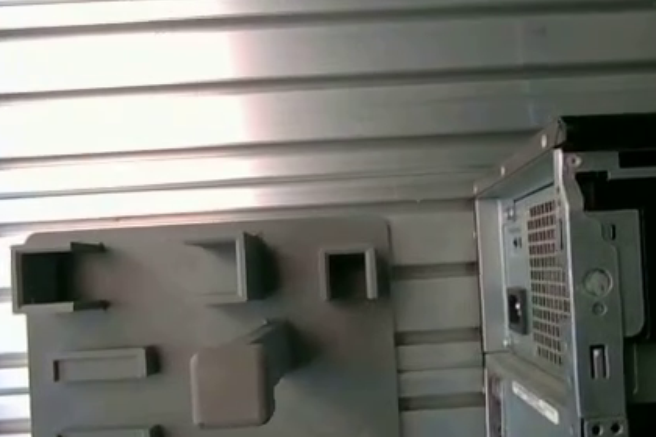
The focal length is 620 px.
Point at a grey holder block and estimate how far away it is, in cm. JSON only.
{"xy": [236, 375], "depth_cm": 23.0}
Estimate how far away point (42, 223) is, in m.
0.375
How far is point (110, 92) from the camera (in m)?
0.377
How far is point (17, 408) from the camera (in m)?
0.371
